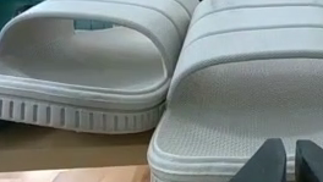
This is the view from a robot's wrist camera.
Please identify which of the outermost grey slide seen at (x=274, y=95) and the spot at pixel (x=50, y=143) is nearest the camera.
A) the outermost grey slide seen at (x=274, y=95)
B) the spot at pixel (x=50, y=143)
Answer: A
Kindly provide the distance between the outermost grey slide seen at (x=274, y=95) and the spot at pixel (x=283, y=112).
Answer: 0.008 m.
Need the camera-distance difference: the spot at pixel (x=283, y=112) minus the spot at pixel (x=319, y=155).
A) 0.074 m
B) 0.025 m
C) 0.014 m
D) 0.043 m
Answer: A
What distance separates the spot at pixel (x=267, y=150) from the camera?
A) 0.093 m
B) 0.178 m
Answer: A
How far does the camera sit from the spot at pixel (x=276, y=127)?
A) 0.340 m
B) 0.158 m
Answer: B
